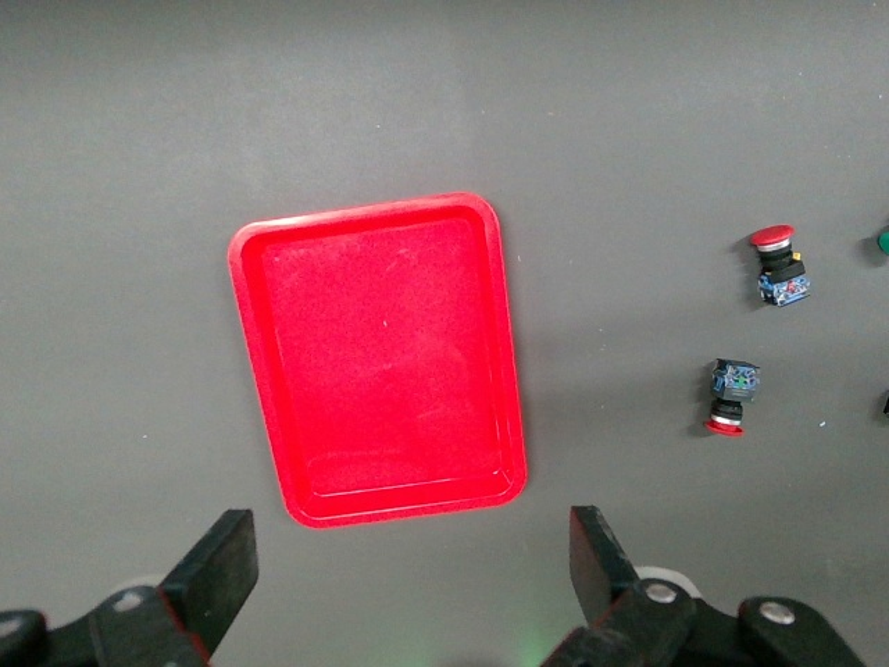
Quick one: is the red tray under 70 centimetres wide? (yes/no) Yes
